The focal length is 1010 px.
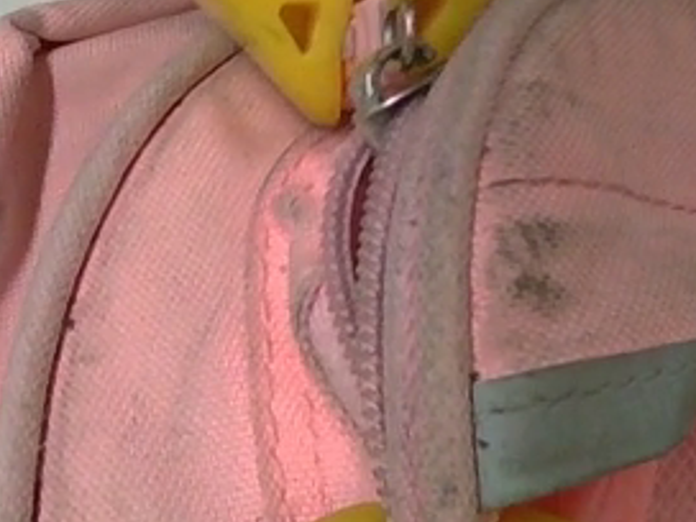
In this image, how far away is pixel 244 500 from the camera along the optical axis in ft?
0.325

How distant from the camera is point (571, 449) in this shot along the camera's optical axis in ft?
0.273

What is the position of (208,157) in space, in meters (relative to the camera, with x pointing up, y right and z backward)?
(0.012, -0.016, -0.121)

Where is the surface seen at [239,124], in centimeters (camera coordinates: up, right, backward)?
(1.7, -1.3, -12.4)

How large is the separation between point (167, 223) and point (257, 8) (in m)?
0.026

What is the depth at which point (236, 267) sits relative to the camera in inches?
4.42

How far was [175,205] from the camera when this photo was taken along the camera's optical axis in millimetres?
118

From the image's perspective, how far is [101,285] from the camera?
11.4 centimetres

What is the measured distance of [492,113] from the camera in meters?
0.095

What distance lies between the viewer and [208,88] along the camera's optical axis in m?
0.126

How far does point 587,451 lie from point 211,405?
3.9 cm

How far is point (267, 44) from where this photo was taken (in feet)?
0.375

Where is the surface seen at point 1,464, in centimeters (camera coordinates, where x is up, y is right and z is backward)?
(-2.0, -3.4, -10.3)

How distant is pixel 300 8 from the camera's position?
0.374ft

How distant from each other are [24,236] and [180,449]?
55 mm

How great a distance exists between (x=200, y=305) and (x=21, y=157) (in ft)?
0.170
